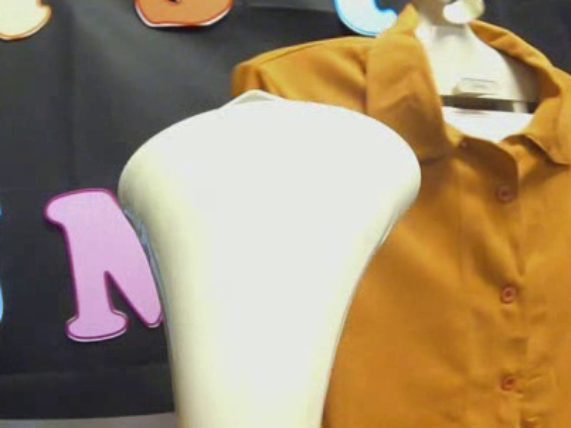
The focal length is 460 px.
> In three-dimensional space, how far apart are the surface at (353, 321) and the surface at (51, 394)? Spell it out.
Seventy-one centimetres.
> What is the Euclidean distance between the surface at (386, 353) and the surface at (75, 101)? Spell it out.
Seventy-three centimetres.
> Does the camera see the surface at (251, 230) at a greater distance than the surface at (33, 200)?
No.
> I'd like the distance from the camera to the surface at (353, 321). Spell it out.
Thirty-five centimetres.
